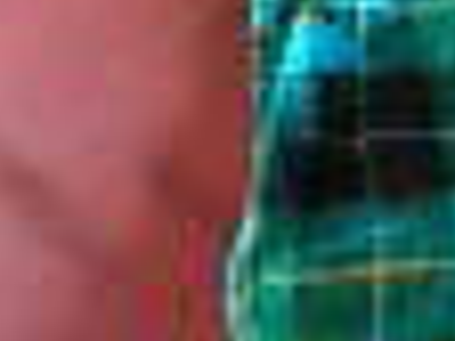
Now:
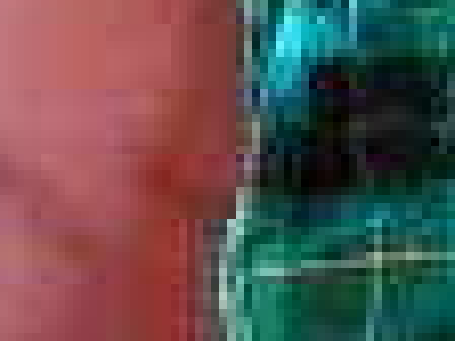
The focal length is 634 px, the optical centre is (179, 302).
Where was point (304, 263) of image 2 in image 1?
[309, 272]
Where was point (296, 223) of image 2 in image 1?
[302, 232]
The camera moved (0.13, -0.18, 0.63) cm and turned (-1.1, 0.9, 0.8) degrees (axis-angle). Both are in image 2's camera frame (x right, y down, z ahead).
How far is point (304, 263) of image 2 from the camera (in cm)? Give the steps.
In image 1: (309, 272)
Lens distortion: small
Corrected for the turn = (309, 272) rotated by (1.1, -0.9, -0.8) degrees = (298, 258)
Shift in x = 298 − 304 = -6 px, too small to triangulate
Depth ≈ 15.1 cm
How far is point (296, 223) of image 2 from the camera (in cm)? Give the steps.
In image 1: (302, 232)
Lens distortion: small
Corrected for the turn = (302, 232) rotated by (1.1, -0.9, -0.8) degrees = (291, 218)
Shift in x = 291 − 296 = -5 px, too small to triangulate
Depth ≈ 15.3 cm
